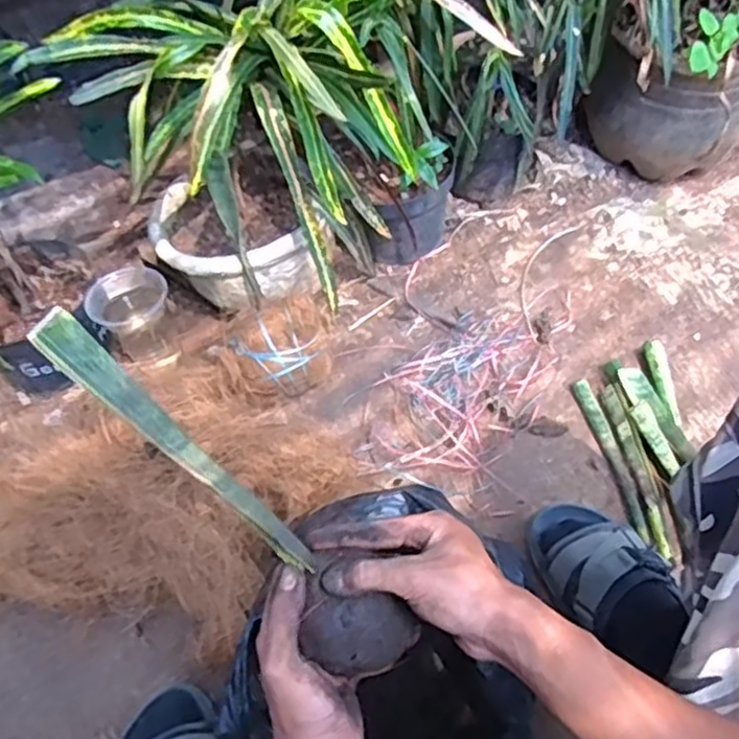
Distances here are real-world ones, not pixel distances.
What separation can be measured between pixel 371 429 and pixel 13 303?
0.433m

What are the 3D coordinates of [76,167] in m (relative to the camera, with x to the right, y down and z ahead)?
(-0.434, -0.302, 1.175)

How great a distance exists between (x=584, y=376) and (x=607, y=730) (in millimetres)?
557

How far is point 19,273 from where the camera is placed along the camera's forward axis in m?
0.875

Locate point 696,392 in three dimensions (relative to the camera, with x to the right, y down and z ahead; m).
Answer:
(0.398, 0.028, 0.847)

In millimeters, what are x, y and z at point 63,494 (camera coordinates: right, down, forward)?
(-304, 127, 776)

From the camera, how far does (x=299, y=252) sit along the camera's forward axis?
868mm

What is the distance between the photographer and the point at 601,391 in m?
0.857

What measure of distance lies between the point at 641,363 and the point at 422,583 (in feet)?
1.814

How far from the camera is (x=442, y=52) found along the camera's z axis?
0.801m

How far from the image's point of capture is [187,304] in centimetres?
100.5

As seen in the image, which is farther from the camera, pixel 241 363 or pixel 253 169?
pixel 253 169

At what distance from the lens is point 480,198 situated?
1048mm

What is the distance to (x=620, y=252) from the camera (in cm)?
98.8

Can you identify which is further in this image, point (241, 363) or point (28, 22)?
point (28, 22)

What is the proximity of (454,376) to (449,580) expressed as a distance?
0.476 m

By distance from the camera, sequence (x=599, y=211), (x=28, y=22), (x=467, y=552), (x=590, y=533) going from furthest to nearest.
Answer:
(x=28, y=22)
(x=599, y=211)
(x=590, y=533)
(x=467, y=552)

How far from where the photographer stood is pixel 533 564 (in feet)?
2.425

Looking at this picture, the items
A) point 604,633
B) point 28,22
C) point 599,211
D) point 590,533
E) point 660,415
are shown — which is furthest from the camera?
point 28,22

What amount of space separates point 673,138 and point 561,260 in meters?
0.226

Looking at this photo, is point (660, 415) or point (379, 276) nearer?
point (660, 415)

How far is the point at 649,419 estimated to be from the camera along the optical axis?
31.37 inches
